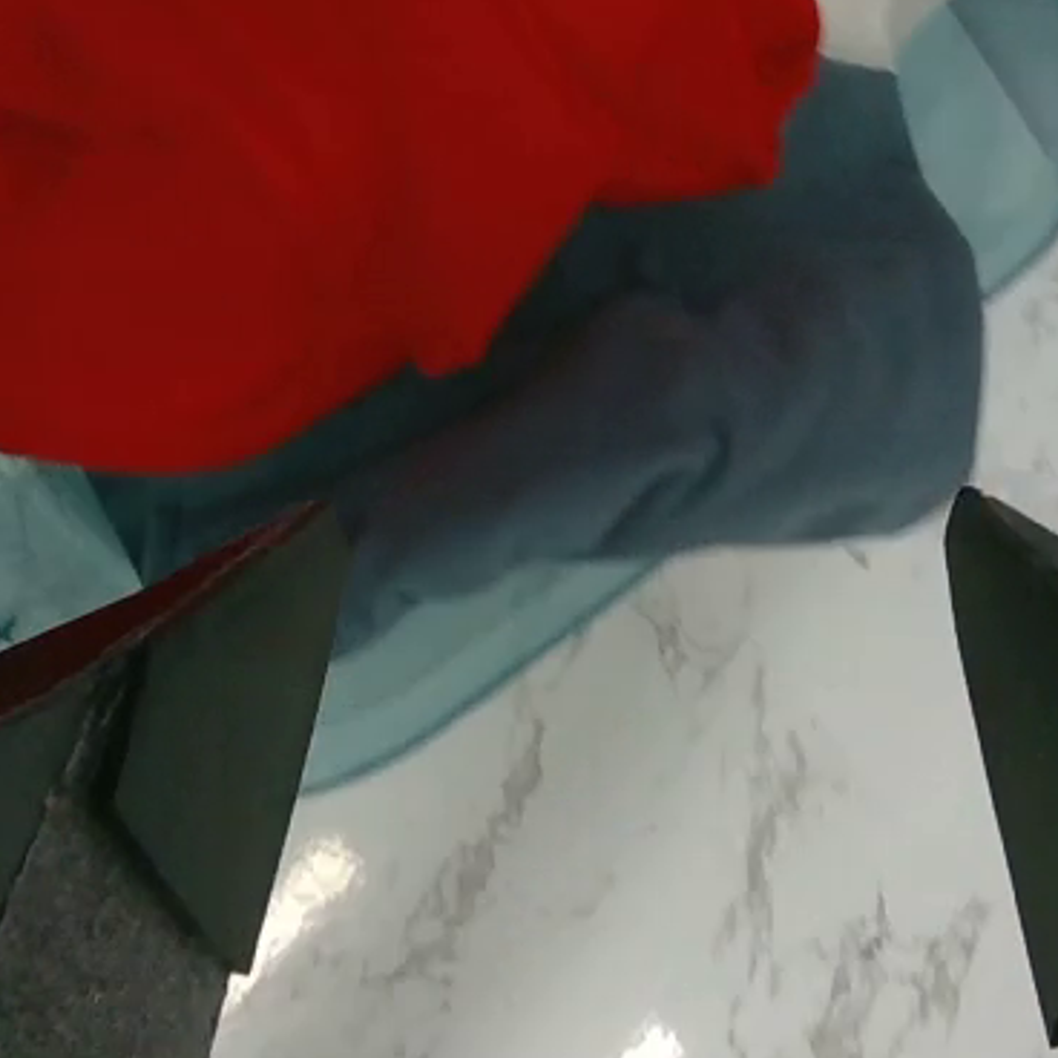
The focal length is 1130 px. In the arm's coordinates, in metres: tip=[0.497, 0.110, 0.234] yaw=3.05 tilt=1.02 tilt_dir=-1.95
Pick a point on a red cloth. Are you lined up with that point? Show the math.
Red cloth: pixel (228, 110)
Where the gripper would land if lowered straight down: (418, 508)
Gap right in the image ≈ -0.047 m
Gap up in the image ≈ 0.073 m
Image right, in the arm's axes = (cos(yaw), sin(yaw)) = (cos(3.05), sin(3.05)) = (-0.996, 0.091)
Image up, in the arm's axes = (-sin(yaw), cos(yaw)) = (-0.091, -0.996)
Move = gap right · image right + gap up · image up = -0.047 · (-0.996, 0.091) + 0.073 · (-0.091, -0.996) = (0.040, -0.077) m
New position = tip + move = (0.497, 0.110) + (0.040, -0.077) = (0.537, 0.033) m
Length of the move = √(0.040² + (-0.077)²) = 0.087 m
Lined up (within 0.02 m)? 0.087 ≥ 0.02, so no
